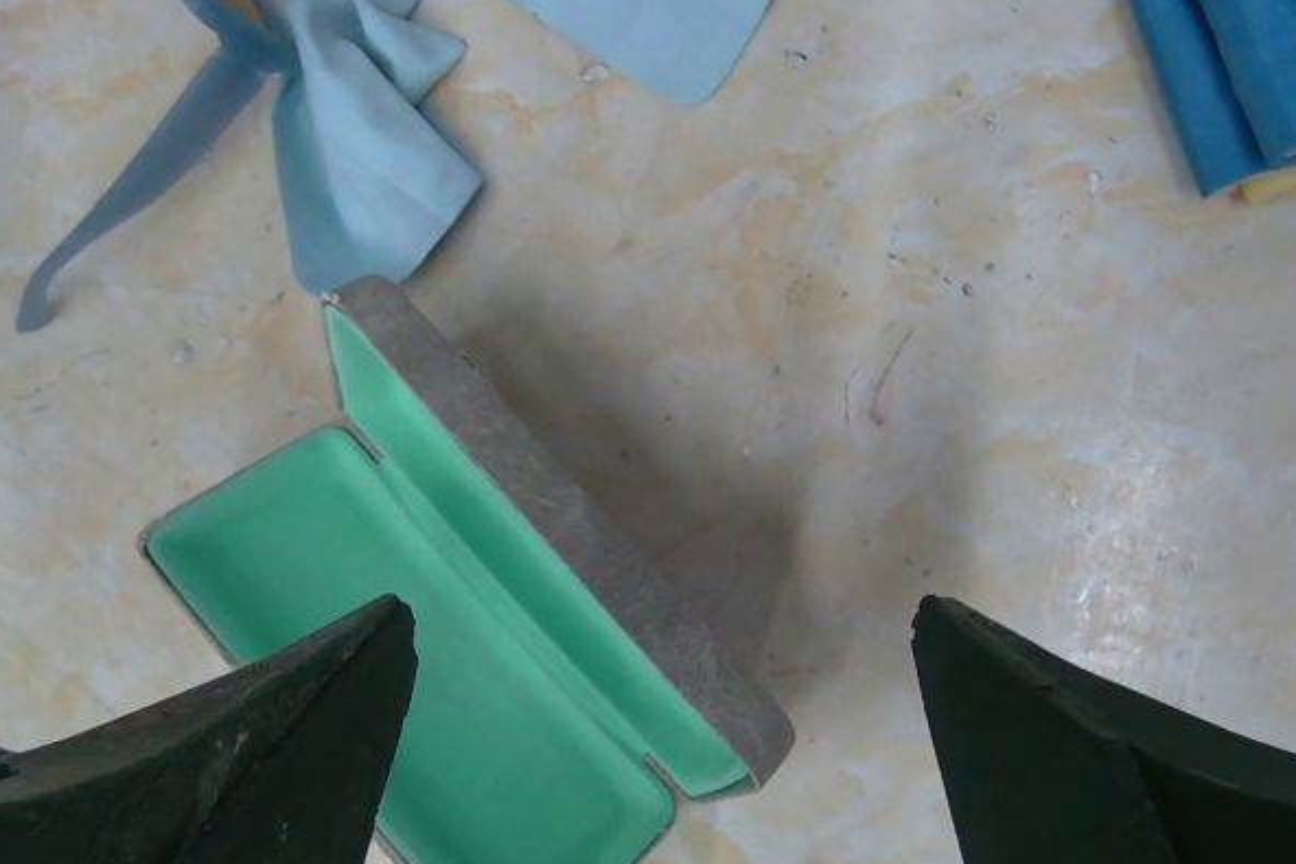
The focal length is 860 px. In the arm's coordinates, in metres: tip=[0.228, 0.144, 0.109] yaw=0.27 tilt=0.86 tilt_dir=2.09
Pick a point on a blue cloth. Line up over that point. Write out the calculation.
Blue cloth: at (1213, 125)
Where the gripper would land: (768, 549)
Error right in the image ≈ 0.104 m
Error up in the image ≈ 0.103 m
Image right, in the arm's axes = (cos(yaw), sin(yaw)) = (cos(0.27), sin(0.27)) = (0.964, 0.267)
Image up, in the arm's axes = (-sin(yaw), cos(yaw)) = (-0.267, 0.964)
Move = error right · image right + error up · image up = 0.104 · (0.964, 0.267) + 0.103 · (-0.267, 0.964) = (0.073, 0.127) m
Goal = tip + move = (0.228, 0.144) + (0.073, 0.127) = (0.301, 0.271) m
Length of the move = √(0.073² + 0.127²) = 0.146 m
Already lined up (within 0.02 m)? 0.146 ≥ 0.02, so no
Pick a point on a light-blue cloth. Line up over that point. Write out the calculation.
Light-blue cloth: at (675, 27)
Where the gripper would land: (768, 549)
Error right in the image ≈ -0.027 m
Error up in the image ≈ 0.145 m
Image right, in the arm's axes = (cos(yaw), sin(yaw)) = (cos(0.27), sin(0.27)) = (0.964, 0.267)
Image up, in the arm's axes = (-sin(yaw), cos(yaw)) = (-0.267, 0.964)
Move = error right · image right + error up · image up = -0.027 · (0.964, 0.267) + 0.145 · (-0.267, 0.964) = (-0.065, 0.133) m
Goal = tip + move = (0.228, 0.144) + (-0.065, 0.133) = (0.163, 0.277) m
Length of the move = √((-0.065)² + 0.133²) = 0.148 m
Already lined up (within 0.02 m)? 0.148 ≥ 0.02, so no
